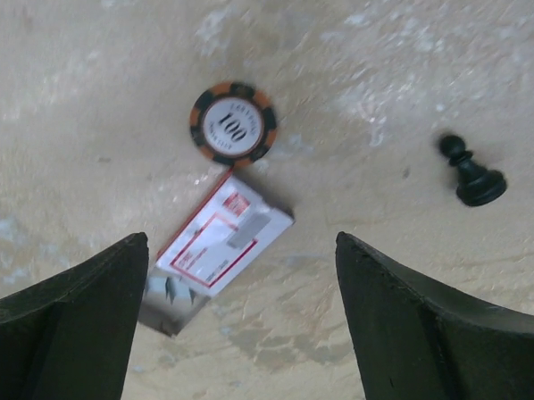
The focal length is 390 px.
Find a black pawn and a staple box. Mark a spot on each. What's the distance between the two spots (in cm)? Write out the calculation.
Black pawn: at (470, 172), depth ~ 17.2 cm
Staple box: at (224, 230), depth ~ 19.4 cm
Gap across the image ~ 11.4 cm
Depth gap = 19.4 - 17.2 = 2.2 cm
Distance = sqrt(gap across the image**2 + depth gap**2) = sqrt(11.4**2 + 2.2**2) = 11.6 cm
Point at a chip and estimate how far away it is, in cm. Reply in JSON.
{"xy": [233, 125], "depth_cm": 17.6}
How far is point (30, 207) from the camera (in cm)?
20.7
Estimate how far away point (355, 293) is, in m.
0.12
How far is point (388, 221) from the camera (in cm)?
20.0
